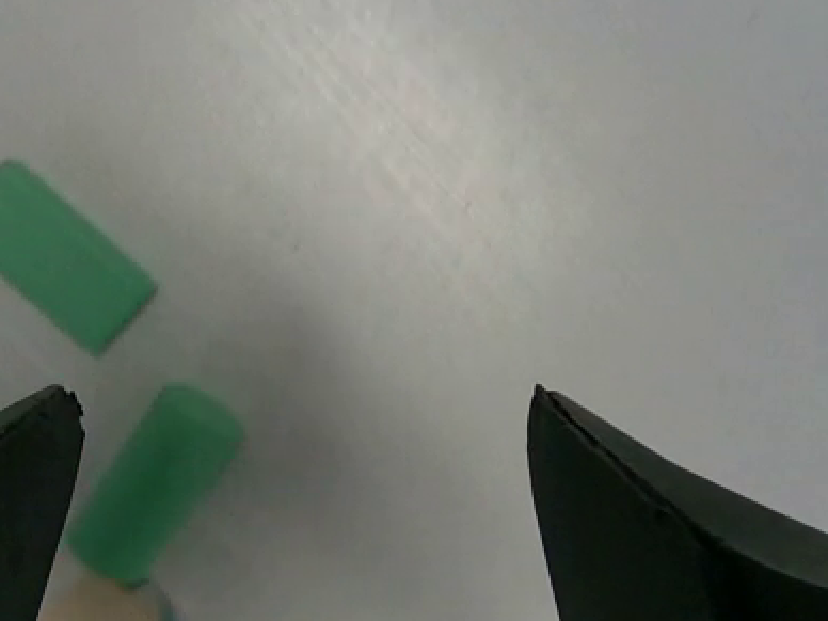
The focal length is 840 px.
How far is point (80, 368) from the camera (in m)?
0.28
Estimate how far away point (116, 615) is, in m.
0.27
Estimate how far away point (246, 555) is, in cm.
29.1
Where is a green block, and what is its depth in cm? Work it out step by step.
Location: (18, 225)
Edges: (22, 293), (84, 220)
Span in the image = sqrt((84 - 22)**2 + (293 - 220)**2) = 96 px
Real span ~ 3.0 cm
Distance from the camera = focal length * real span / span in the image = 840 * 3.0 / 96 = 26.2 cm
